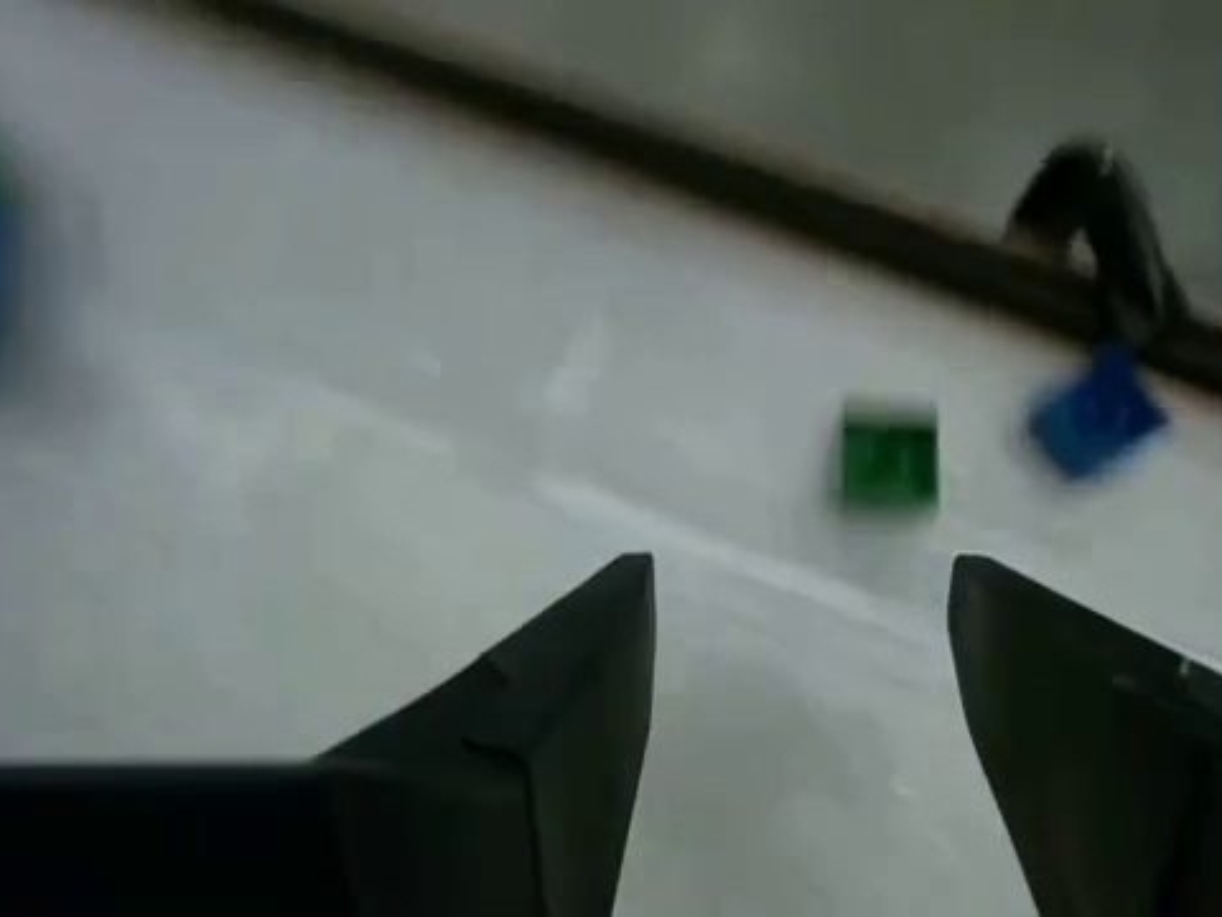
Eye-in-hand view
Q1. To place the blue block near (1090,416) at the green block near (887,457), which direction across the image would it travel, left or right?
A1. left

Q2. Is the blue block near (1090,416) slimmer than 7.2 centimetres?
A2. yes

